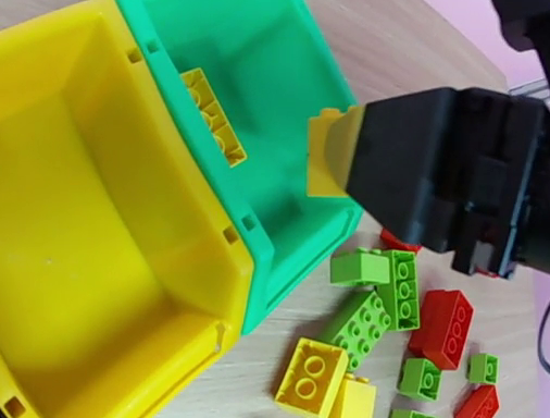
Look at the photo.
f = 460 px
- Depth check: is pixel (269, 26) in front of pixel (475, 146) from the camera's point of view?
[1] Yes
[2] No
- 2
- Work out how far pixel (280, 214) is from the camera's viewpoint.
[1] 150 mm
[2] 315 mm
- 2
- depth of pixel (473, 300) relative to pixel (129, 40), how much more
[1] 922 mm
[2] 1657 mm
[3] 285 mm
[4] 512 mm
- 3
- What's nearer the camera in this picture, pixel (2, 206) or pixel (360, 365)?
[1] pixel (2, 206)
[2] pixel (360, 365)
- 1
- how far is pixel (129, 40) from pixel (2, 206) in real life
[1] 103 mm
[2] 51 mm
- 1
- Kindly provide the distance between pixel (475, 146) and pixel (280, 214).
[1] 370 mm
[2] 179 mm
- 2
